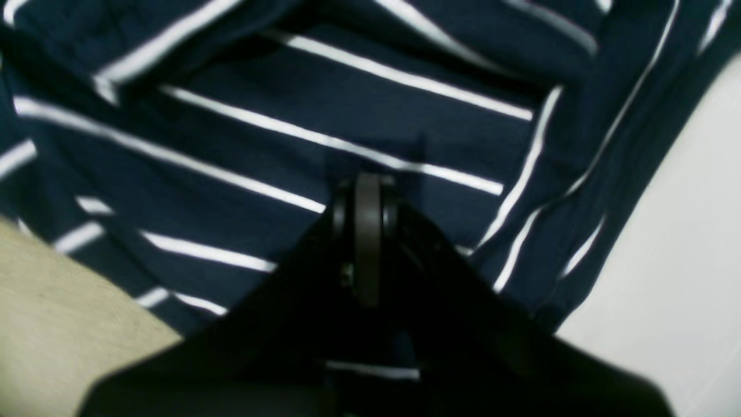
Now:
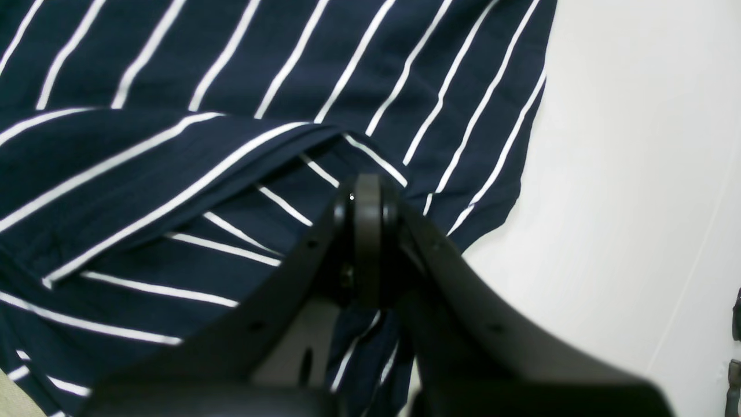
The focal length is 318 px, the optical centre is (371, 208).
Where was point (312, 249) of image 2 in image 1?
on the gripper
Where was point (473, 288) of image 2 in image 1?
on the gripper
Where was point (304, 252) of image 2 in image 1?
on the gripper
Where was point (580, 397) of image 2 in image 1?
on the gripper
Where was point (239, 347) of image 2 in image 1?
on the gripper
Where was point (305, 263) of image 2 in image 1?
on the gripper
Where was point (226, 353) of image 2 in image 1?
on the gripper
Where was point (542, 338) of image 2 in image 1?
on the gripper
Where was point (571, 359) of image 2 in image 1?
on the gripper
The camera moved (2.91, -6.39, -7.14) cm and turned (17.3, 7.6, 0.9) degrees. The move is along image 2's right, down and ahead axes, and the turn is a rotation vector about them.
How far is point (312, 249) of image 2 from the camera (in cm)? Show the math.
Same point in image 1: it moves with the camera, so can't triangulate
Depth ≈ 8.3 cm
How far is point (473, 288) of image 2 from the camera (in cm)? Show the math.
Same point in image 1: it moves with the camera, so can't triangulate
Depth ≈ 6.9 cm
